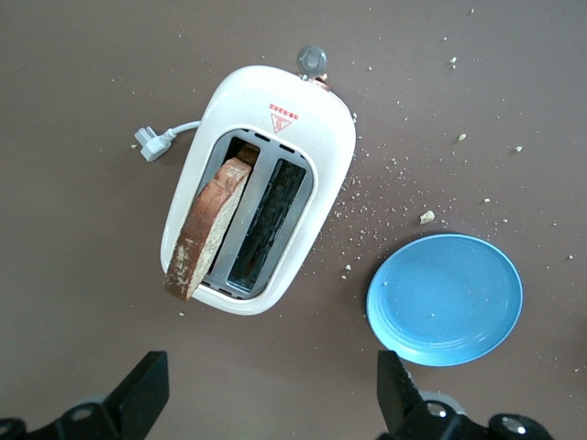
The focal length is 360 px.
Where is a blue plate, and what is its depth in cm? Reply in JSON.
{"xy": [445, 295], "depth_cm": 48.0}
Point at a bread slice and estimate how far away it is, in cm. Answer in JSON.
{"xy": [213, 210], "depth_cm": 23.8}
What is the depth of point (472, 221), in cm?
45.0
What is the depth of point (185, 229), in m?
0.236
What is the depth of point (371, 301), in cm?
47.8
